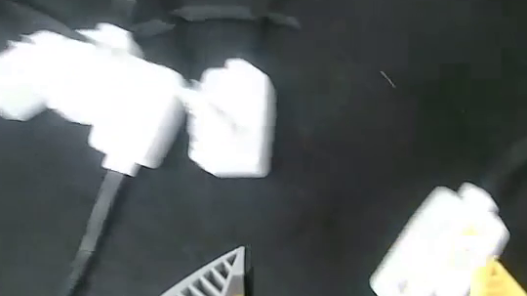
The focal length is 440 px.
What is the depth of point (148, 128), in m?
0.211
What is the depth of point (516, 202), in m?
0.176
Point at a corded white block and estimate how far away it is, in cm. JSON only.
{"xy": [231, 103], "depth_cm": 18.9}
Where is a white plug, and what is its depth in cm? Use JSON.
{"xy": [455, 232], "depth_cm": 17.5}
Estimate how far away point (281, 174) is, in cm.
20.0
